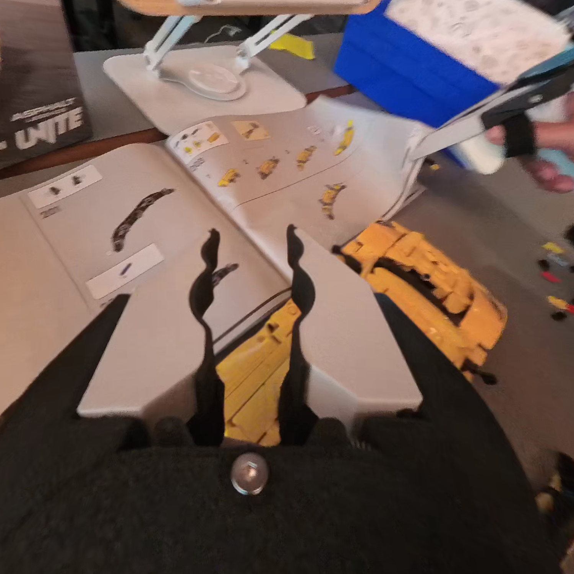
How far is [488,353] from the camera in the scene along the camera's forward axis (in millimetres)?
295

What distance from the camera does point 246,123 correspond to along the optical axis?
1.056 feet

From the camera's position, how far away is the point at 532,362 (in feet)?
1.007

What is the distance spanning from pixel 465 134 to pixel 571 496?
0.914 ft

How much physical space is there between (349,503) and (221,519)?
0.75 inches

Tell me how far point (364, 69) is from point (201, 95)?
0.271 m

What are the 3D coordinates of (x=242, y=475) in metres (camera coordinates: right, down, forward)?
(-0.008, 0.031, 0.053)

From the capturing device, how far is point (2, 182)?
21.5cm

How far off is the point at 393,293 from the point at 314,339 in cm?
13.4

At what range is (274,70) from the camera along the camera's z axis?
0.441 meters

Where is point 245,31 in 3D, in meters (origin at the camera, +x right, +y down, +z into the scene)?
(-0.288, -1.747, 1.925)

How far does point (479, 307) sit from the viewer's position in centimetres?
24.9

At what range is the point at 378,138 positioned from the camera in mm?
389

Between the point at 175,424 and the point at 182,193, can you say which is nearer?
the point at 175,424

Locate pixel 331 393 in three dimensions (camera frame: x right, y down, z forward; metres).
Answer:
(0.009, 0.023, 0.071)

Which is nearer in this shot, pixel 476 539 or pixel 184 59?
pixel 476 539

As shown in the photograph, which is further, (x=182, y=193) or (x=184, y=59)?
(x=184, y=59)

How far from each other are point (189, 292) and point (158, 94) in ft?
1.126

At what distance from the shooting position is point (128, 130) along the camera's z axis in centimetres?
28.6

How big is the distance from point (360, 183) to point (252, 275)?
202mm

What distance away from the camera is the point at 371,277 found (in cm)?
20.3

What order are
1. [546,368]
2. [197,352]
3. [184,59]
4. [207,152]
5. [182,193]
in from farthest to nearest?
1. [184,59]
2. [546,368]
3. [207,152]
4. [182,193]
5. [197,352]

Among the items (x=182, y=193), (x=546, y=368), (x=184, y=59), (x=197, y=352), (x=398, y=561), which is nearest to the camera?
(x=398, y=561)
